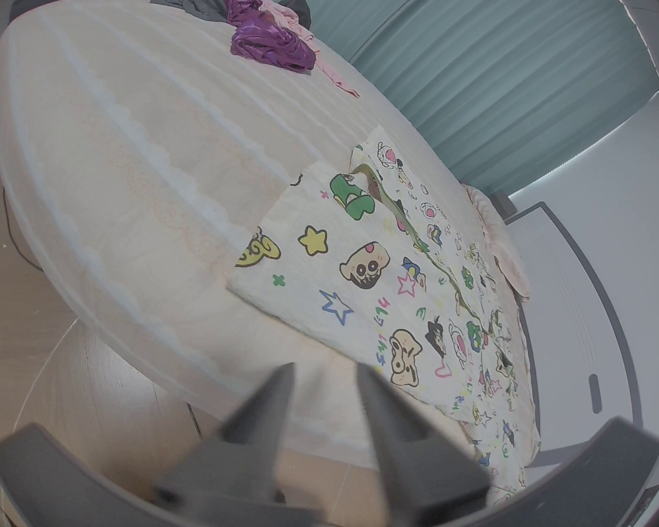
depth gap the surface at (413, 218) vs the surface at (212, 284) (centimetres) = 21
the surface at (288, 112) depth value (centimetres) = 23
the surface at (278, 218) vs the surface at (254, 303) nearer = surface at (254, 303)
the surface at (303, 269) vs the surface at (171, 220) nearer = surface at (171, 220)
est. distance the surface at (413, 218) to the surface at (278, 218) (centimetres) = 25
